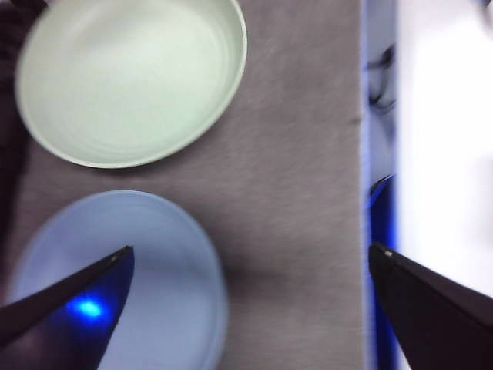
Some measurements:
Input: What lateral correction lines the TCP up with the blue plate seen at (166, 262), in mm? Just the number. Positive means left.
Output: 78
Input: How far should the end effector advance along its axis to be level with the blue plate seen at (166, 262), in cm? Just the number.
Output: 15.8
